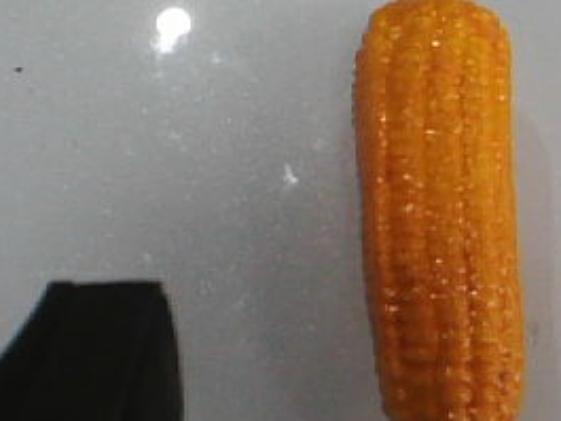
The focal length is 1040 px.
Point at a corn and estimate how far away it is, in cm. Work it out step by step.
Location: (432, 70)
Endpoints: (364, 249), (515, 241)
Size in pixels = √((515 − 364)² + (249 − 241)²) = 151 px
True size ≈ 3.9 cm
Depth = focal length × true size ÷ size in pixels = 1040 × 3.9 ÷ 151 = 26.9 cm
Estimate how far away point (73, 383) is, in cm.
9.2
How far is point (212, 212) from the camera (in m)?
0.32
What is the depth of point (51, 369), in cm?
9.4
